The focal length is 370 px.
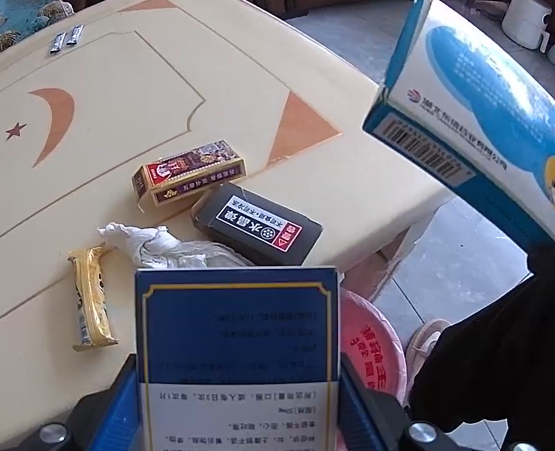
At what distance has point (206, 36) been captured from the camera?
541 millimetres

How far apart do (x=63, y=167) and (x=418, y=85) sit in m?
0.415

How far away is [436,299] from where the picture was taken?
31.66 inches

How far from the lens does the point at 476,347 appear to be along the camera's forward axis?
464 millimetres

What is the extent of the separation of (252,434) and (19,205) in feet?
1.324

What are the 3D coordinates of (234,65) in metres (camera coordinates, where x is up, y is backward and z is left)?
(0.227, -0.490, 0.055)

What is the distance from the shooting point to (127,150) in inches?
15.72

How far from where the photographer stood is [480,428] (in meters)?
0.642

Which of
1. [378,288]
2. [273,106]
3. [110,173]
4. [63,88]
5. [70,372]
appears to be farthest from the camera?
[378,288]

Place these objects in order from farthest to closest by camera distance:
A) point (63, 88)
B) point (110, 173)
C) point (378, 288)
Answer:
1. point (378, 288)
2. point (63, 88)
3. point (110, 173)

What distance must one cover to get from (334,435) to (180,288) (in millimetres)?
64

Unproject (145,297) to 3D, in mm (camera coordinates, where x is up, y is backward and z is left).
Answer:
(-20, -102, 38)

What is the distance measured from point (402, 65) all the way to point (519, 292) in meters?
0.452

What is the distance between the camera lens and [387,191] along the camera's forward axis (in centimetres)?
37.3

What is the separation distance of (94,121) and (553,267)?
49.0 centimetres

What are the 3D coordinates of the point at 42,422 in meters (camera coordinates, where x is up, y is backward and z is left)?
(-0.165, -0.238, 0.200)

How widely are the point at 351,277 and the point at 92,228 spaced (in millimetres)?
450

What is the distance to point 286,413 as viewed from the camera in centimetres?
9.8

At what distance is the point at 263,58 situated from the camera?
0.502 m

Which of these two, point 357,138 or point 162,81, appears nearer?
point 357,138

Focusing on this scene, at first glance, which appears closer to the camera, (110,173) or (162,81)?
(110,173)

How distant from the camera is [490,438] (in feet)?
2.058

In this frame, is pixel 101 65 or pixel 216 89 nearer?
pixel 216 89
